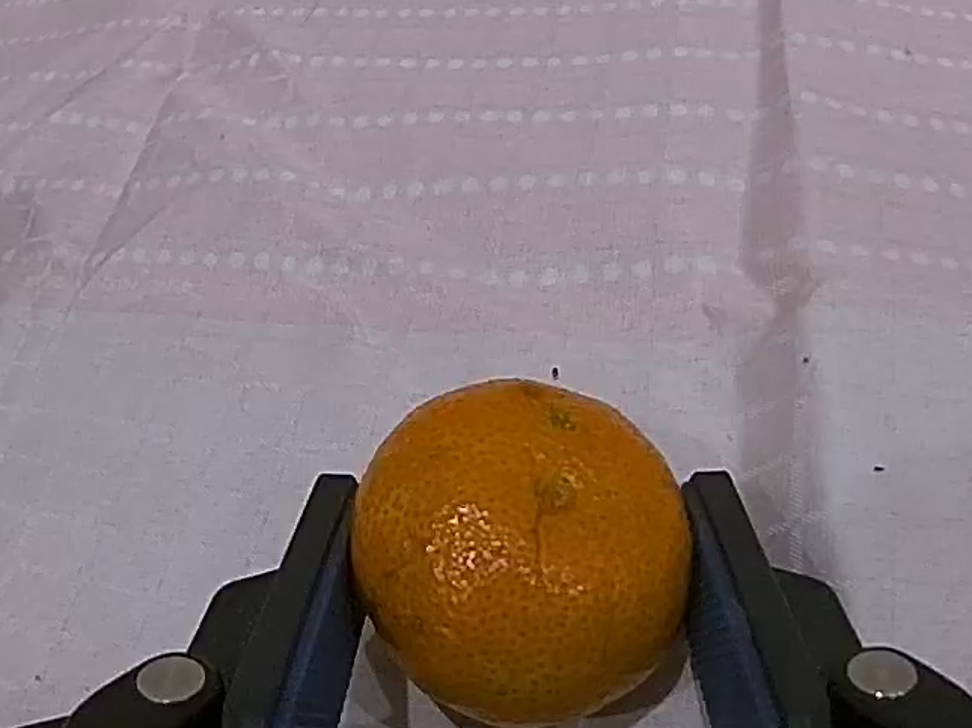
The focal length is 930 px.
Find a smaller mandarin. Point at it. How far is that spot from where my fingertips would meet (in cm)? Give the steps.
Where the fingertips would meet: pixel (525, 519), depth ~ 12.9 cm
Smaller mandarin: pixel (520, 537), depth ~ 9.3 cm
Forward = object depth - fingertip depth = 9.3 - 12.9 = -3.6 cm
Right of the fingertips ~ -0.1 cm
Down from the fingertips ~ -0.8 cm
Straight-line distance = sqrt(forward**2 + right**2 + down**2) = sqrt((-3.6)**2 + (-0.1)**2 + (-0.8)**2) = 3.7 cm
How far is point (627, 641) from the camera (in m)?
0.092
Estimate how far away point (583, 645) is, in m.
0.091
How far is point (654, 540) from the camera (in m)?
0.096
